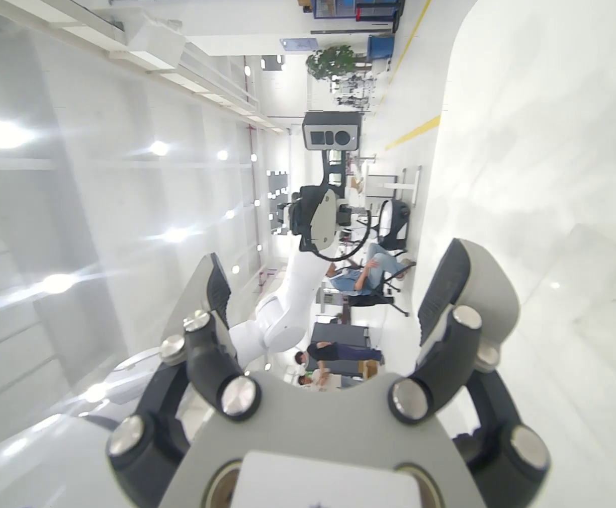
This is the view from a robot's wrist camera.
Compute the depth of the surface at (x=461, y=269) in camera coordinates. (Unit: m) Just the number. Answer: 0.077
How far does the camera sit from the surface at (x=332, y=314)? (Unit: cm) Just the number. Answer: 572.4
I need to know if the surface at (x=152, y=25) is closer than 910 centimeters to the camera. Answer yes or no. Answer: Yes.
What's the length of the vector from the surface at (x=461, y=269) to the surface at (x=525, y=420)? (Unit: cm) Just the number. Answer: 23.3
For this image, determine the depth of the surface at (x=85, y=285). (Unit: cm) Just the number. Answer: 381.1
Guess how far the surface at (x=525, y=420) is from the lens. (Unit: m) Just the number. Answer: 0.196
